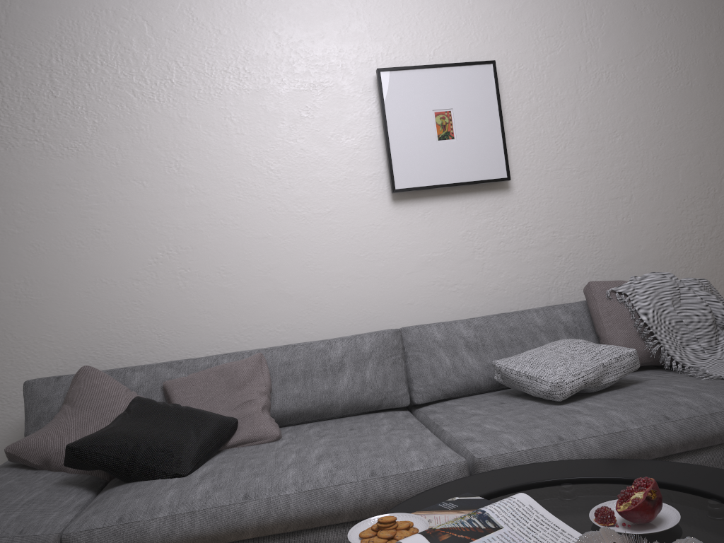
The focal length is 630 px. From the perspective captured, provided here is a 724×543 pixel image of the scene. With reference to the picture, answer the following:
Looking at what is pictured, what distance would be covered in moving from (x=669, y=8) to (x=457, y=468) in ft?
8.87

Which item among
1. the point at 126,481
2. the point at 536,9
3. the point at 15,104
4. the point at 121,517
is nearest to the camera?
the point at 121,517

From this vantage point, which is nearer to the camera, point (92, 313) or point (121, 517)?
point (121, 517)

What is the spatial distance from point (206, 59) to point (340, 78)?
0.60 meters

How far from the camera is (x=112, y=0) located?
2745mm

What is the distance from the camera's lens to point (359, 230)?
291 centimetres

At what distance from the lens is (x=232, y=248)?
111 inches

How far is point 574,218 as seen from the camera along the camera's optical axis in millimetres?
3098

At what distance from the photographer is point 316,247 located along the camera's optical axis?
287 centimetres

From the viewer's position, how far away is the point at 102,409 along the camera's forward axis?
2.21m

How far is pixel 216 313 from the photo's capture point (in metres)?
2.79

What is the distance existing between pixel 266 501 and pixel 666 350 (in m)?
1.67

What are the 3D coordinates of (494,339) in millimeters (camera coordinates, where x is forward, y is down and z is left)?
(2649, 286, -455)

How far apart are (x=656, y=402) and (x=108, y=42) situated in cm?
263

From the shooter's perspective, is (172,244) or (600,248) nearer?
(172,244)

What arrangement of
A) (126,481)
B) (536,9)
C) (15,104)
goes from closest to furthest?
(126,481)
(15,104)
(536,9)

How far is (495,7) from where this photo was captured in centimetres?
305

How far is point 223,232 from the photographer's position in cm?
280

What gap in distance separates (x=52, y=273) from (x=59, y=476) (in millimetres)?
995

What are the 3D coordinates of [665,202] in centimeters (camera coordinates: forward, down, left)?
(319, -35, -142)

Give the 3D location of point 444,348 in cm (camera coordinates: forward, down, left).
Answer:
(261, 32, -24)

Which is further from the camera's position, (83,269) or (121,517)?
(83,269)

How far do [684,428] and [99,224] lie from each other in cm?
239
